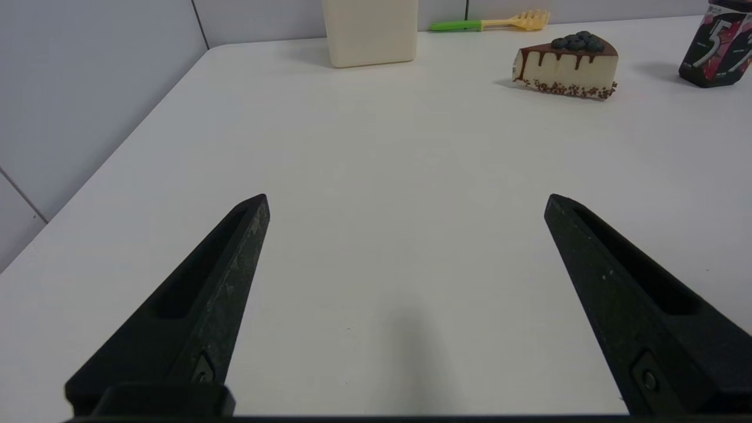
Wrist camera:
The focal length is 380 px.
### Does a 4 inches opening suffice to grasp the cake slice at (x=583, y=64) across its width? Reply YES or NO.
YES.

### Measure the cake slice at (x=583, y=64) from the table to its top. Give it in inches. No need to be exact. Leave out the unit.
2

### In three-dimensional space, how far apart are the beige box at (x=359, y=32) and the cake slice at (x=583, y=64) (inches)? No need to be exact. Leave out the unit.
10

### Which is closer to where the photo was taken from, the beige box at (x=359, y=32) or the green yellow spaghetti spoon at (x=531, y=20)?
beige box

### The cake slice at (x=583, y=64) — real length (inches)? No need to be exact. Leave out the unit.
4

